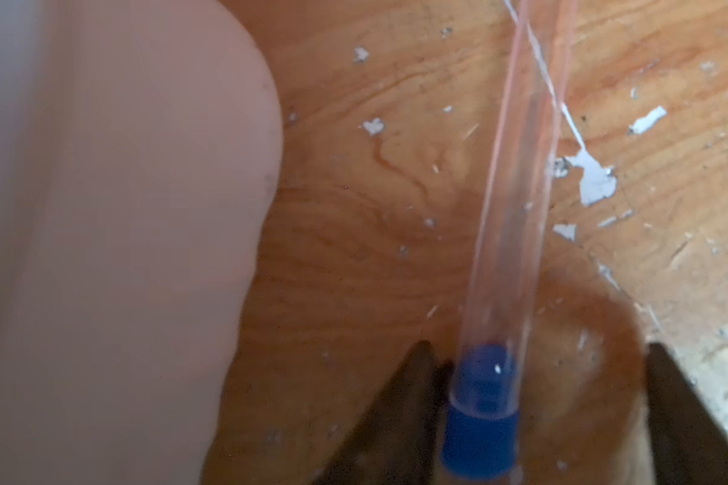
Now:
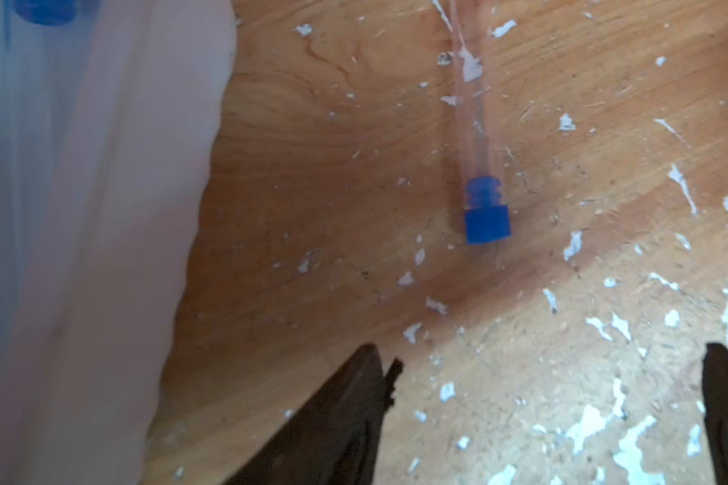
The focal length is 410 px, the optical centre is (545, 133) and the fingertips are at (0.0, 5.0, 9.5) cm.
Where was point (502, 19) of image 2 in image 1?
[645, 106]
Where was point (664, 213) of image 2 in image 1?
out of view
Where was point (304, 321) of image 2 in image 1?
out of view
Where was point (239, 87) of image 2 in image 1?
[287, 209]
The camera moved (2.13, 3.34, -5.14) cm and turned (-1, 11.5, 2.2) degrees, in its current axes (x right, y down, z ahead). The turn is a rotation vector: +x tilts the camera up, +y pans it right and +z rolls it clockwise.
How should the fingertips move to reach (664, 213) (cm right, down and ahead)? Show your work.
In image 1: out of view, so can't triangulate
Depth by eye ≈ 17.0 cm
Right of the camera ≈ 4.9 cm
Down from the camera ≈ 3.1 cm
Offset = (right, down, depth) - fingertips = (4.9, 3.1, 17.0) - (0.0, 5.0, 9.5) = (4.9, -1.9, 7.5) cm
Between the fingers? no
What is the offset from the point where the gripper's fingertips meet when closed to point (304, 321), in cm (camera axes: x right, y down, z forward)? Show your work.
In image 1: out of view, so can't triangulate
Depth by eye ≈ 13.4 cm
Right of the camera ≈ -7.9 cm
Down from the camera ≈ 5.8 cm
Offset = (right, down, depth) - fingertips = (-7.9, 5.8, 13.4) - (0.0, 5.0, 9.5) = (-7.9, 0.8, 3.9) cm
Between the fingers? no
